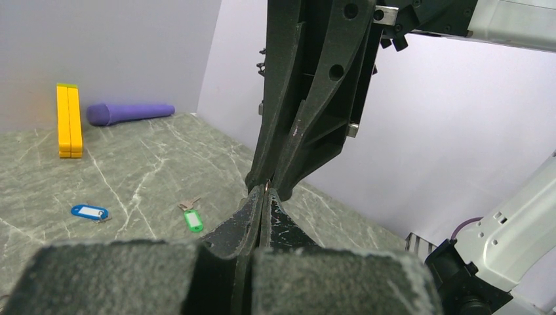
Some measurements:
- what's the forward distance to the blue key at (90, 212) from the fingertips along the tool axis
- 4.5 in
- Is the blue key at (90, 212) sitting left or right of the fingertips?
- left
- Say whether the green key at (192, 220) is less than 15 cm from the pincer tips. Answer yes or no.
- no
